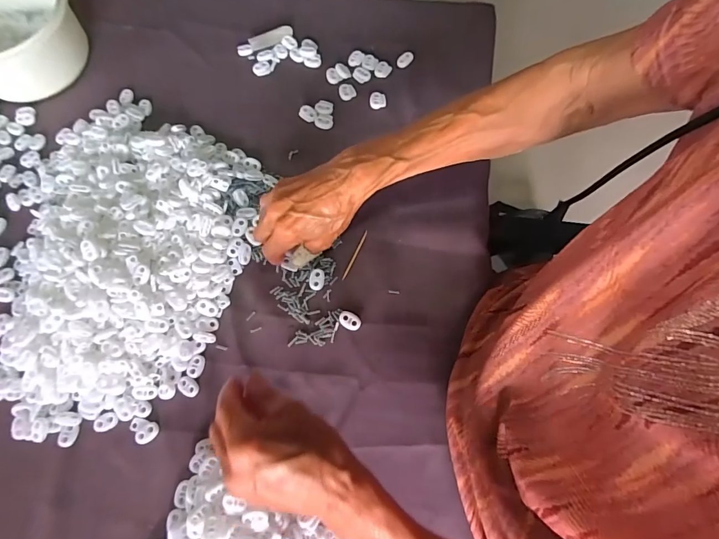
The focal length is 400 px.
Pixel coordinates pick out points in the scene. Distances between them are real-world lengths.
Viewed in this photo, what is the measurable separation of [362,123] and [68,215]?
0.34 m

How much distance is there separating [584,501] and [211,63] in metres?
0.58

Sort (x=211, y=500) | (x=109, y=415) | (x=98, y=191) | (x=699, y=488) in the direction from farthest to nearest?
1. (x=98, y=191)
2. (x=109, y=415)
3. (x=211, y=500)
4. (x=699, y=488)

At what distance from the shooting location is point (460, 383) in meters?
0.37

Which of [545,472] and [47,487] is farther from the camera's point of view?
[47,487]

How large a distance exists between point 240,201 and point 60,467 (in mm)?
312

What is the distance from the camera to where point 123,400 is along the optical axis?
36.1 centimetres

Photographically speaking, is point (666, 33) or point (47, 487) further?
point (47, 487)

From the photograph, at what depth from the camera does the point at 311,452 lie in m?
0.25

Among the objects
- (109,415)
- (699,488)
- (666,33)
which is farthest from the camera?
(109,415)

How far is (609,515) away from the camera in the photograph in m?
0.22

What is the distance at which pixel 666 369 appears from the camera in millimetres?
209

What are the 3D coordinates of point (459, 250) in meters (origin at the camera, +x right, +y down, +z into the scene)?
(0.105, -0.020, 0.436)

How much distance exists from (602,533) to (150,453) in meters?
0.35

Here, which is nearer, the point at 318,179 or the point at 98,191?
the point at 318,179

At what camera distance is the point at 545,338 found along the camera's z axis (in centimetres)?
29.9

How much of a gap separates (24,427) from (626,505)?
47.0cm

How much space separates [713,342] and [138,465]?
1.396 feet

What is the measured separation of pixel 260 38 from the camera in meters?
0.52

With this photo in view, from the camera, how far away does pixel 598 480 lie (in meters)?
0.23

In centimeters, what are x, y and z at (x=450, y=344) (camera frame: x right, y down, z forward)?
(8.9, 7.5, 40.7)

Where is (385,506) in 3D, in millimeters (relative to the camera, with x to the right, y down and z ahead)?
(15, 148, 249)

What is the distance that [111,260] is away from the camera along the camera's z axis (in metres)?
0.38
